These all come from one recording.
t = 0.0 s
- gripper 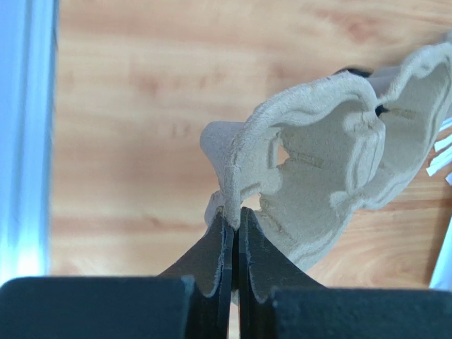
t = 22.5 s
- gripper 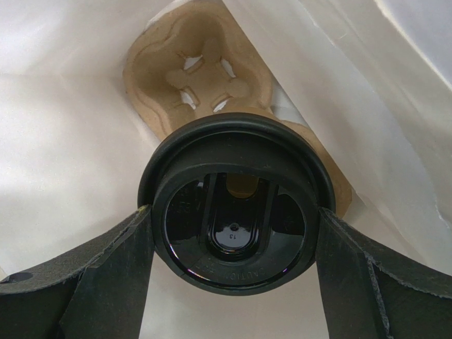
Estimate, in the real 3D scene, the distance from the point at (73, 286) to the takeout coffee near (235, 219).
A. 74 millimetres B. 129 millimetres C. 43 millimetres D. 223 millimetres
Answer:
A. 74 millimetres
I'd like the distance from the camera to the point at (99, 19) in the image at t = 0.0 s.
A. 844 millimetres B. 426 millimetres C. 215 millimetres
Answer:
B. 426 millimetres
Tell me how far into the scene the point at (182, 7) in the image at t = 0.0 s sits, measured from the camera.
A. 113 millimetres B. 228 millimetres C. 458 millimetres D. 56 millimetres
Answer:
C. 458 millimetres
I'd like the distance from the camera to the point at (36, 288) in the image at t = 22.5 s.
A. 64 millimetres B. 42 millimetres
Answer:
A. 64 millimetres
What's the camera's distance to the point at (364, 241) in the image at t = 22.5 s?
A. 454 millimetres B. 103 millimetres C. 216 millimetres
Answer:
B. 103 millimetres
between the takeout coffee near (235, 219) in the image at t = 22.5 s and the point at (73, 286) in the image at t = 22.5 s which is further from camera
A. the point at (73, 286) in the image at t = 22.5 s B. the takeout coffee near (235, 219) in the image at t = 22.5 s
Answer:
B. the takeout coffee near (235, 219) in the image at t = 22.5 s
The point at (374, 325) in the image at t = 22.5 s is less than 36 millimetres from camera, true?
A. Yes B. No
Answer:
B. No
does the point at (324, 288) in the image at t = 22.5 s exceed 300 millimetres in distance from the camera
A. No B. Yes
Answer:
A. No
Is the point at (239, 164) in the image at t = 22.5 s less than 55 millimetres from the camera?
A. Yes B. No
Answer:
B. No
